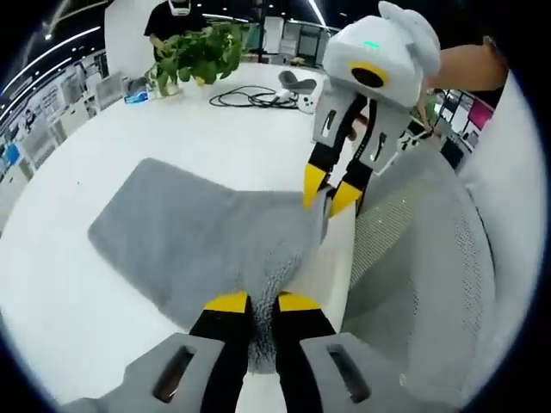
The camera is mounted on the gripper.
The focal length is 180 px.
[request] Checking: how far is the spot at pixel (265, 144) from the spot at pixel (161, 231), in centimeters?
[reply] 27.2 cm
[request] Is it the spot at pixel (161, 231) or the spot at pixel (367, 166) that's closer to the camera?
[reply] the spot at pixel (367, 166)
[request] Is the spot at pixel (313, 177) further back in the scene than the spot at pixel (334, 238)?
[reply] no
[request] Can you estimate how far the spot at pixel (367, 166) is from the spot at pixel (202, 64), in centimeters?
[reply] 60.7 cm
[request] Which of these is closer to the viewer: the spot at pixel (227, 243) or the spot at pixel (265, 144)?
[reply] the spot at pixel (227, 243)
